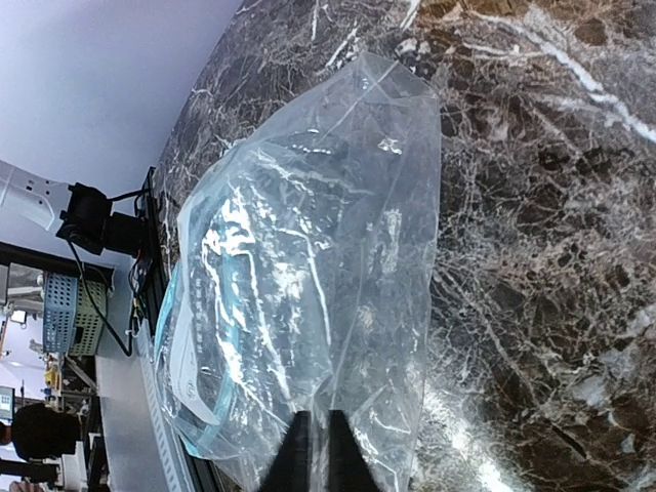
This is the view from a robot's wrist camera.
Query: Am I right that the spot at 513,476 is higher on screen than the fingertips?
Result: no
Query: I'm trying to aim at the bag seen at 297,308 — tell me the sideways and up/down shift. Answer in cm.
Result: 0.9 cm left; 0.7 cm up
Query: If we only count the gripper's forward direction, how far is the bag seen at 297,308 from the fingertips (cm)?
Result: 5.0 cm
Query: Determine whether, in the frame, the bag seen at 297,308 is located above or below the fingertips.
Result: above
